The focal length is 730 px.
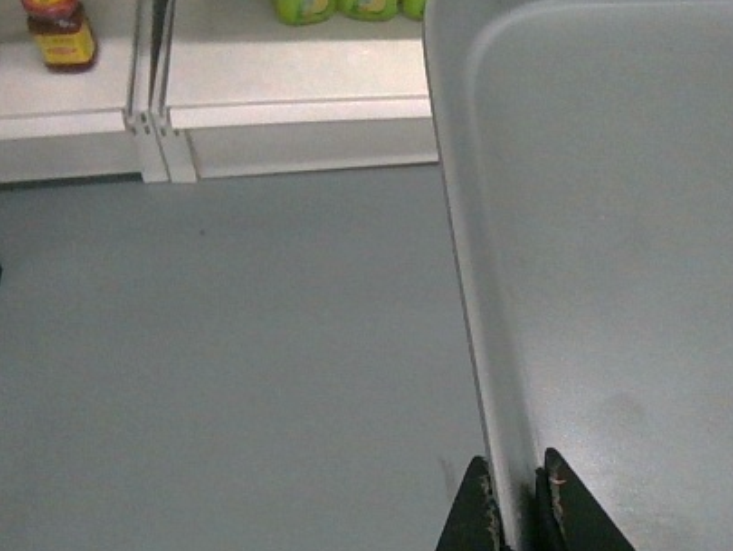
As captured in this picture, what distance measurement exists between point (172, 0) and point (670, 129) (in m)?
1.26

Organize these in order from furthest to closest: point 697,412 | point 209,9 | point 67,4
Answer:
1. point 209,9
2. point 67,4
3. point 697,412

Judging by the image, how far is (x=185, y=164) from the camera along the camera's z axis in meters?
1.21

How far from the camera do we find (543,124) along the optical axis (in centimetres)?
13.6

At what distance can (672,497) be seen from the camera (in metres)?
0.10

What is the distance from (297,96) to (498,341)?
1055 millimetres

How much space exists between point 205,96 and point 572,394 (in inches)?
42.62

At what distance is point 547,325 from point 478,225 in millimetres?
22

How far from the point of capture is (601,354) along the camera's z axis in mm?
109

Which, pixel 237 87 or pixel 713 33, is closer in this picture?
pixel 713 33

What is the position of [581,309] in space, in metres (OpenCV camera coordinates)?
(0.034, 0.005, 0.114)

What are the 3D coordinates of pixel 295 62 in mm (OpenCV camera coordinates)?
(-106, -328, 1165)

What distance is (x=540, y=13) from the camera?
149 millimetres

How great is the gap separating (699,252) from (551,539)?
64 millimetres

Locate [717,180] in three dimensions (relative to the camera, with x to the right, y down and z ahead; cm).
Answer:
(6.4, -1.8, 12.9)

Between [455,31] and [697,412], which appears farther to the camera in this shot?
[455,31]

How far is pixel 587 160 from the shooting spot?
13.1 cm

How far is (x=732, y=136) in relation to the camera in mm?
134

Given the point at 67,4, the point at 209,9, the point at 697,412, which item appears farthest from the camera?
the point at 209,9

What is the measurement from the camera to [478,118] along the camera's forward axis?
0.14 metres

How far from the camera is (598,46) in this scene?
0.15 meters

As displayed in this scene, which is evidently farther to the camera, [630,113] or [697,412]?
[630,113]

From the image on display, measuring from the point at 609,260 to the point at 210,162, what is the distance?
114.8cm
